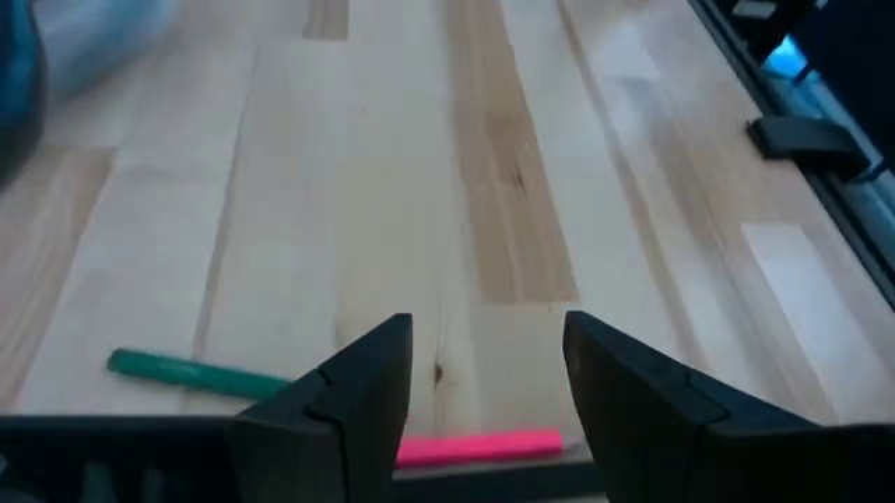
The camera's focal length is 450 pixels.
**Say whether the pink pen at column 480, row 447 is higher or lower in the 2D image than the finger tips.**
Lower

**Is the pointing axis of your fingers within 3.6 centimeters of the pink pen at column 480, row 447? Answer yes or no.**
No

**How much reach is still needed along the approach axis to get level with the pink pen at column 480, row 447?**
0.5 inches

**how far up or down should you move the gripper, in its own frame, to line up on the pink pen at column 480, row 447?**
1.9 inches down

